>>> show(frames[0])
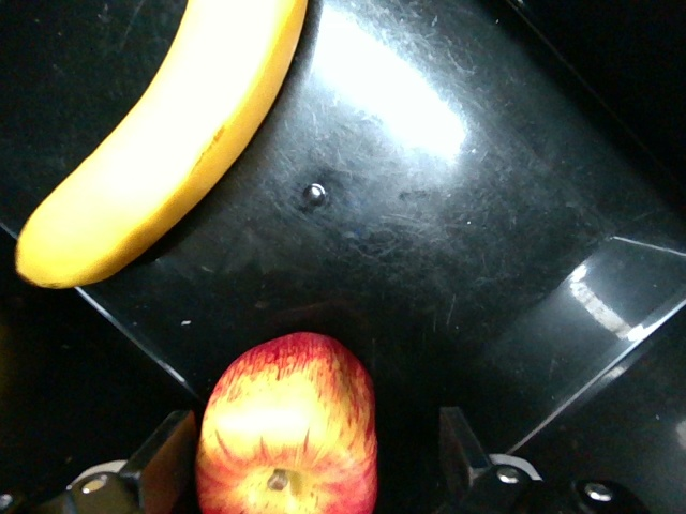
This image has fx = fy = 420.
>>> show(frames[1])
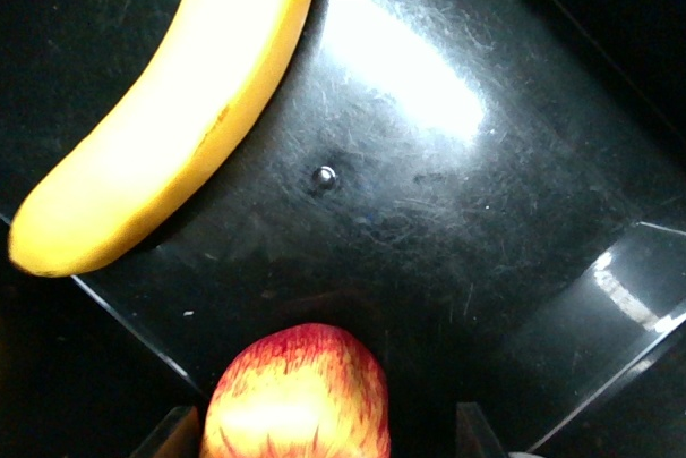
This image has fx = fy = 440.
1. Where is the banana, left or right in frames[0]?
left
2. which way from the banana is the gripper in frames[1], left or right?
right
